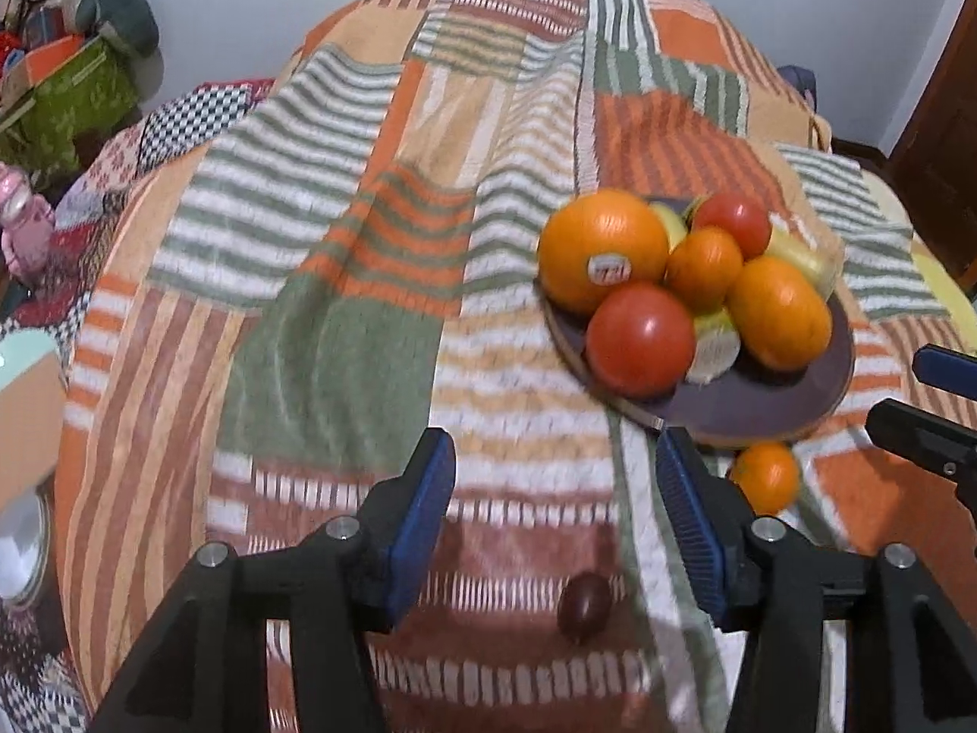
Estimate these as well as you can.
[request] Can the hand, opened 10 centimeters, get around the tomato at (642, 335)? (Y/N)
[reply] Y
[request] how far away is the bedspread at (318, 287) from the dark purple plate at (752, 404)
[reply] It comes to 23.4 centimeters.
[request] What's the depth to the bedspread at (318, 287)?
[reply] Close to 21.8 centimeters.
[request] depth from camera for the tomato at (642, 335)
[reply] Depth: 18.9 centimeters.
